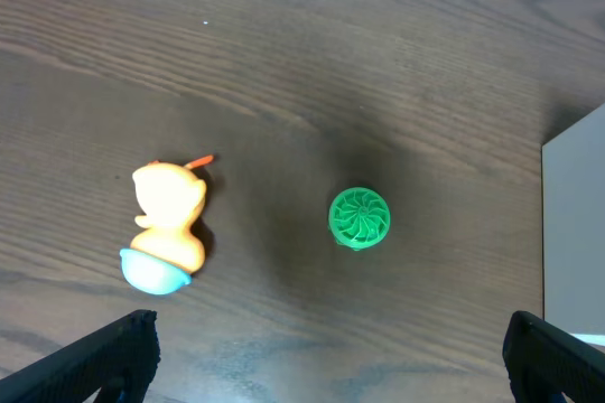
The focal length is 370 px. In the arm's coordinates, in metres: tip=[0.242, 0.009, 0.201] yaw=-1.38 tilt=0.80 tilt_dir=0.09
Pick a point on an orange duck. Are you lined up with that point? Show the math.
Orange duck: pixel (167, 224)
Where the gripper would land if it went straight down: (295, 331)
Gap right in the picture ≈ -0.102 m
Gap up in the picture ≈ 0.076 m
Picture right, in the arm's axes = (cos(yaw), sin(yaw)) = (cos(-1.38), sin(-1.38)) = (0.190, -0.982)
Picture up, in the arm's axes = (-sin(yaw), cos(yaw)) = (0.982, 0.190)
Move = gap right · picture right + gap up · picture up = -0.102 · (0.190, -0.982) + 0.076 · (0.982, 0.190) = (0.055, 0.115) m
New position = tip + move = (0.242, 0.009) + (0.055, 0.115) = (0.297, 0.124) m
Distance to move = √(0.055² + 0.115²) = 0.127 m
Lined up (within 0.02 m)? 0.127 ≥ 0.02, so no
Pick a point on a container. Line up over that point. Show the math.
Container: pixel (598, 213)
Where the gripper would land if it went straight down: (295, 331)
Gap right in the picture ≈ 0.229 m
Gap up in the picture ≈ 0.089 m
Picture right, in the arm's axes = (cos(yaw), sin(yaw)) = (cos(-1.38), sin(-1.38)) = (0.190, -0.982)
Picture up, in the arm's axes = (-sin(yaw), cos(yaw)) = (0.982, 0.190)
Move = gap right · picture right + gap up · picture up = 0.229 · (0.190, -0.982) + 0.089 · (0.982, 0.190) = (0.131, -0.208) m
New position = tip + move = (0.242, 0.009) + (0.131, -0.208) = (0.373, -0.199) m
Distance to move = √(0.131² + (-0.208)²) = 0.246 m
Lined up already (within 0.02 m)? 0.246 ≥ 0.02, so no
